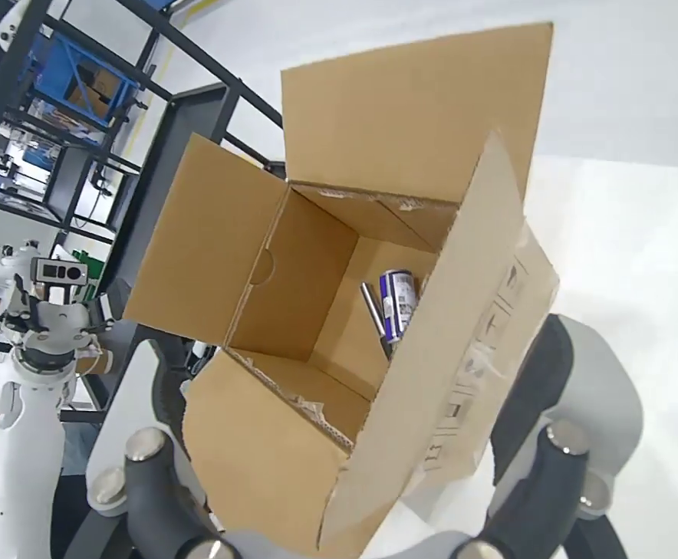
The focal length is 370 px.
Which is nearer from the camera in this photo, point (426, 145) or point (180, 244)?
point (426, 145)

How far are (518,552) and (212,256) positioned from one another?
45.3 centimetres

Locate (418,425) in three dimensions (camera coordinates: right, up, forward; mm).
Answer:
(51, -98, 236)

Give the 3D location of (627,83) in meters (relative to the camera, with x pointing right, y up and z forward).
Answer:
(0.821, 0.561, 0.980)

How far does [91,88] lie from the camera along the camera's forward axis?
10.730 ft

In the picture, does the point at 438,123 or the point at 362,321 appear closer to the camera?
the point at 438,123

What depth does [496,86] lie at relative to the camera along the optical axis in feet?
0.847

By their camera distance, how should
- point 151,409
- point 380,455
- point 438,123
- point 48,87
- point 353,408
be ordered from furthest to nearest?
point 48,87 → point 353,408 → point 438,123 → point 380,455 → point 151,409

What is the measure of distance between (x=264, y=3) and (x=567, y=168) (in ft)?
10.110

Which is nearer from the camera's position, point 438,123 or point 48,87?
point 438,123

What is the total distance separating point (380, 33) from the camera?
5.867ft

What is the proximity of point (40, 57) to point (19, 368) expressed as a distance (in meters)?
3.692

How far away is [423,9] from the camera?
1647mm

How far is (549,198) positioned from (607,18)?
1151 mm

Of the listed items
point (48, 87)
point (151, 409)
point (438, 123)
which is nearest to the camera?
point (151, 409)

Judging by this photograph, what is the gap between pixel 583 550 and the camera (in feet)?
0.215

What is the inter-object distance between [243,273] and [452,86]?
0.324m

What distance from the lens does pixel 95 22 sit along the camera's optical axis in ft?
10.712

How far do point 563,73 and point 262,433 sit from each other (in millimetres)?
1355

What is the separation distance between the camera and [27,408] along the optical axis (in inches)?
19.49

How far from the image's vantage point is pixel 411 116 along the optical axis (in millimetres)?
320

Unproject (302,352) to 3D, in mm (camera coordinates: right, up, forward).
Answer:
(-58, -117, 568)

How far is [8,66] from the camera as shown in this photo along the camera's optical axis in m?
0.563
